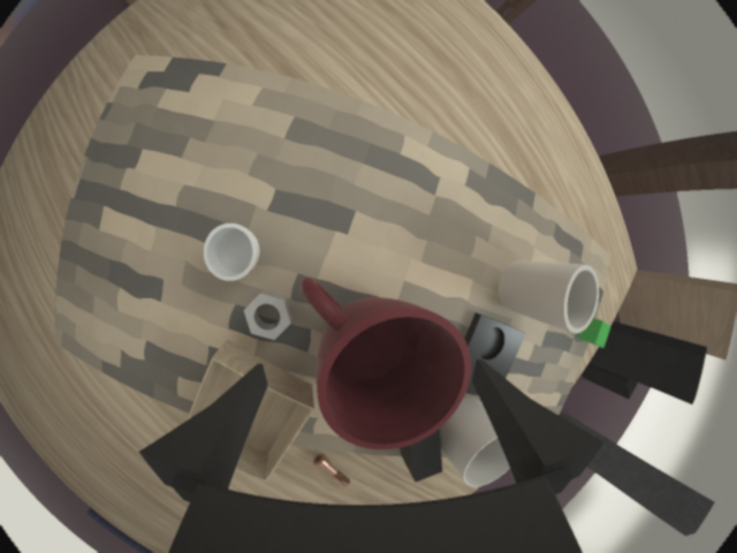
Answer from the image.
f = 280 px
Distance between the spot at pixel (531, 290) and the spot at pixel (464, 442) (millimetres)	148
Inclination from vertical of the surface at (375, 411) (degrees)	6
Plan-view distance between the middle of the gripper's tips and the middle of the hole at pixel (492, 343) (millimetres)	150
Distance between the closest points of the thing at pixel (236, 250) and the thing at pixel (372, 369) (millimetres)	38
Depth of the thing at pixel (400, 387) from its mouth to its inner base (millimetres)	80
